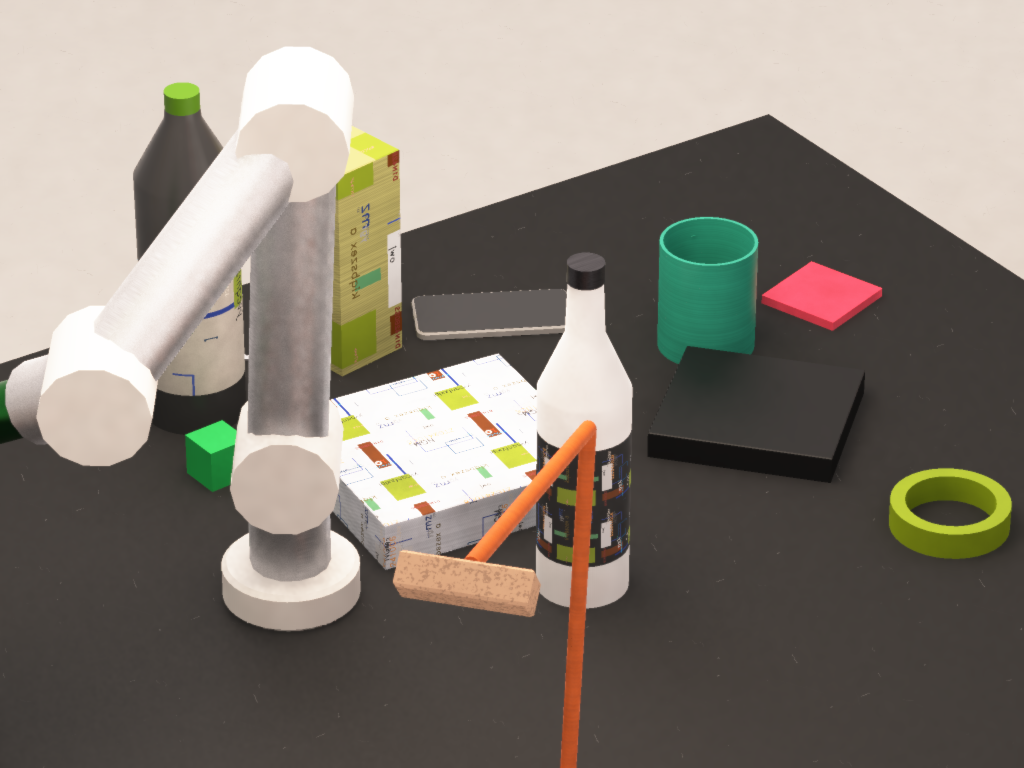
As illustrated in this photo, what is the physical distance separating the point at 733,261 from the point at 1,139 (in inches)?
87.39

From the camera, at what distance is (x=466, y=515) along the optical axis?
11.377 feet

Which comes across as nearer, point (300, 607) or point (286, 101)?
point (286, 101)

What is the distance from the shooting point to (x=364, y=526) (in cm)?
347.1

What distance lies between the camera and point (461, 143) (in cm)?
569.2

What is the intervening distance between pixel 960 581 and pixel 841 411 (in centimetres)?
23.8

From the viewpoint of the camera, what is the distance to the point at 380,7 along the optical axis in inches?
237.84

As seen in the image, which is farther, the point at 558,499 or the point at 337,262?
the point at 337,262

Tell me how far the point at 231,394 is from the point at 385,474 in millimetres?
200

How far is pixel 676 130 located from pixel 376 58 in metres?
0.465

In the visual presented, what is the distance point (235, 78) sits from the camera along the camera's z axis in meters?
5.853

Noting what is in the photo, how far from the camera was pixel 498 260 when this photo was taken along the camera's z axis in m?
3.888

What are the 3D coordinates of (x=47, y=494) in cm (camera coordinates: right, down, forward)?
(-39.1, 9.3, 355.1)

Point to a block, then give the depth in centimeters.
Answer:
(211, 455), 353.5 centimeters

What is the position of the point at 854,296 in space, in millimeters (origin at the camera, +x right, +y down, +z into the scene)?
(310, -79, 3816)

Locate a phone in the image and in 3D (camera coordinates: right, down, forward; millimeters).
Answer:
(490, 314), at (-19, -62, 3789)

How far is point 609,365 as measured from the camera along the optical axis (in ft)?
10.871

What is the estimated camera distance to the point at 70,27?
5.986 m
